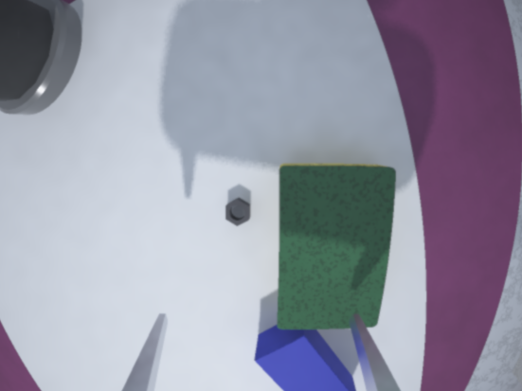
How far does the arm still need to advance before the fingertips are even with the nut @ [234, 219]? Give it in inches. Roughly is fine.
Approx. 2 inches.

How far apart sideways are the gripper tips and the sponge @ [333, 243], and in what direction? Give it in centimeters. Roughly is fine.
3 centimeters right, more or less.

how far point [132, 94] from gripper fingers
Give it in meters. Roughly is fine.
0.14 meters in a straight line.

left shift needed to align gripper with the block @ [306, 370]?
nope

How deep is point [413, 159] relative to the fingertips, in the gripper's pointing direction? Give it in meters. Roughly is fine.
Something like 0.05 meters.

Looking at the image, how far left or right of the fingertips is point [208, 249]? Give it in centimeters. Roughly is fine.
3 centimeters left, roughly.

